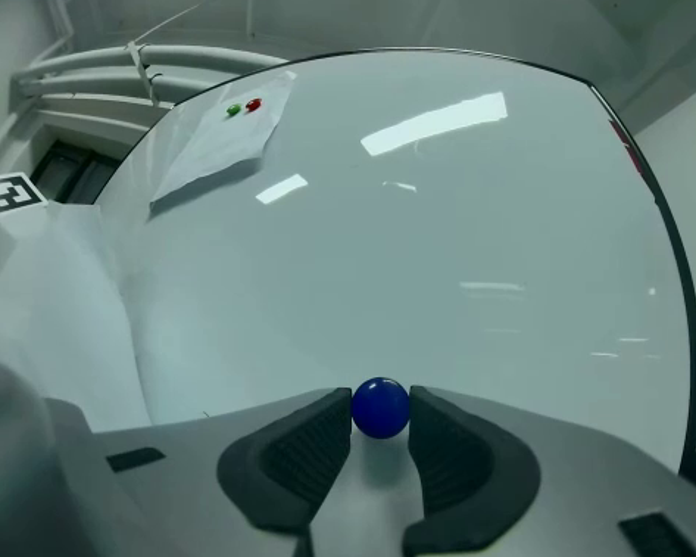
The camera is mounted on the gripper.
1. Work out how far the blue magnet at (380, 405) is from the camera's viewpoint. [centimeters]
Roughly 9.9 centimeters
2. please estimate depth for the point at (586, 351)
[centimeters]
Roughly 8.5 centimeters
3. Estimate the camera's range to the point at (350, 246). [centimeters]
Roughly 15.4 centimeters
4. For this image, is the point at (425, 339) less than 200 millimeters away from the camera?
Yes
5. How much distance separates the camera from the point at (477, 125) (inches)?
Roughly 6.9 inches
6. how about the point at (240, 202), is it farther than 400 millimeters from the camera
No
